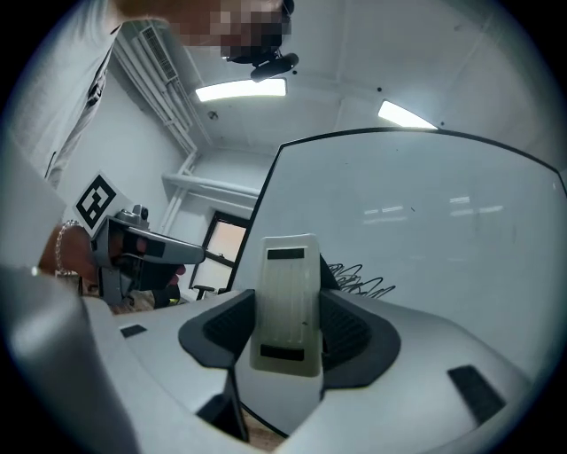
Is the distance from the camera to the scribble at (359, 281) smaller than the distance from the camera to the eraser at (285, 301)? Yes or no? No
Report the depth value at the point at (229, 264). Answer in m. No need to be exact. 2.28 m
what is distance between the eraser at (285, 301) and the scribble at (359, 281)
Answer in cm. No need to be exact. 19 cm
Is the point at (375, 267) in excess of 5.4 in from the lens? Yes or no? Yes
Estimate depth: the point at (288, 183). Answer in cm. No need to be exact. 40 cm
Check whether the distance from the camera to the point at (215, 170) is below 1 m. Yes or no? No
